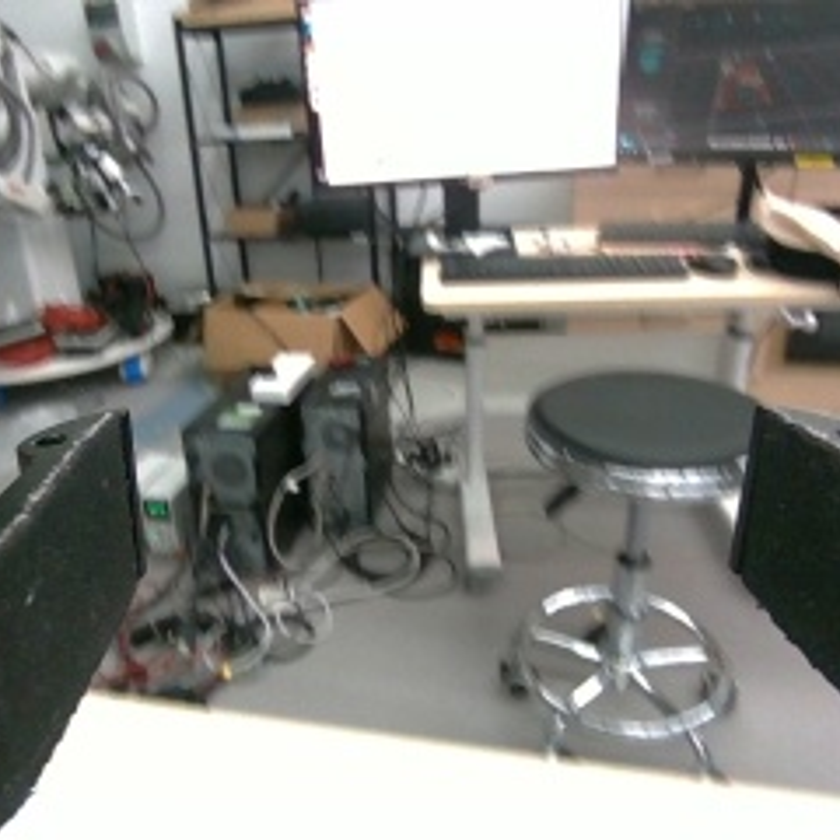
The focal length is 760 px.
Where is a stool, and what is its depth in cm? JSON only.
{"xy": [638, 432], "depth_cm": 95.8}
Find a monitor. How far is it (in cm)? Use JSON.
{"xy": [761, 78], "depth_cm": 146.2}
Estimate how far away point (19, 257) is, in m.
2.82
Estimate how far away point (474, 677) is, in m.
1.37
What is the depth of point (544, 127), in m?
1.50
